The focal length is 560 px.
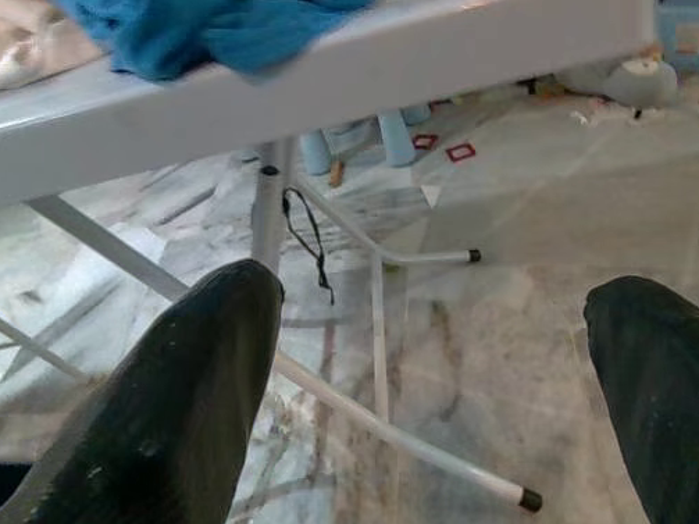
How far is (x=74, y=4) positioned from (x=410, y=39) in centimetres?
17.4

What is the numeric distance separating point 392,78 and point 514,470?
0.739 meters

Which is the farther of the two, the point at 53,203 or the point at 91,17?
the point at 53,203

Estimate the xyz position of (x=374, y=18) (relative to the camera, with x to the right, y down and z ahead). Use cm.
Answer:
(1.2, -11.2, 25.9)

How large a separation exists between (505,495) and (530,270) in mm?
494

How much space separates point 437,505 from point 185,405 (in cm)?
86.6

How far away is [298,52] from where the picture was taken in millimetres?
261

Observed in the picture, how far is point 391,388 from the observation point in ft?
3.329

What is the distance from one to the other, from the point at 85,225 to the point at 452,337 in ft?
2.263

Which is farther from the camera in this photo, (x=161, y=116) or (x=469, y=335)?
(x=469, y=335)

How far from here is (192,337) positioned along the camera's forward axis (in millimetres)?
73

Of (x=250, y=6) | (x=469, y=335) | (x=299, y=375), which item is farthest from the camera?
(x=469, y=335)

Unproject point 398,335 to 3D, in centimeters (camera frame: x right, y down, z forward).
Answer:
(9.9, 14.8, 110.9)

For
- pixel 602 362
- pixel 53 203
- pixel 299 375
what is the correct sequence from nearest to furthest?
pixel 602 362 < pixel 53 203 < pixel 299 375

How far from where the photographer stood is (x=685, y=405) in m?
0.066

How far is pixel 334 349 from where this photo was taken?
113.0 centimetres

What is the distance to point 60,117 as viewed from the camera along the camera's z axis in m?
0.299

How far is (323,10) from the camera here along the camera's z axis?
0.268 meters

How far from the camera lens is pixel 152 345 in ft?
0.231

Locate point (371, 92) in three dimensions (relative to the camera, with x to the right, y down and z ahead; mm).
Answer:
(11, -82, 271)

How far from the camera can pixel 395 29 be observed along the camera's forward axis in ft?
0.827

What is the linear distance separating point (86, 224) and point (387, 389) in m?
0.602

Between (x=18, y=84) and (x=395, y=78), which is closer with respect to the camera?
(x=395, y=78)
